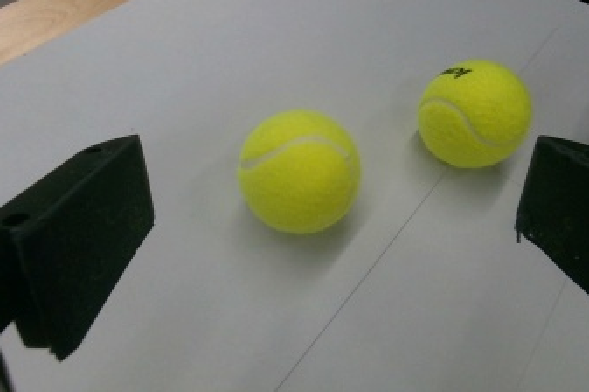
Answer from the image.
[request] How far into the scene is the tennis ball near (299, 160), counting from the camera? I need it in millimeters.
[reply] The tennis ball near (299, 160) sits about 179 millimeters away.
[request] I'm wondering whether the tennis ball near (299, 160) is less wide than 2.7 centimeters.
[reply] No.
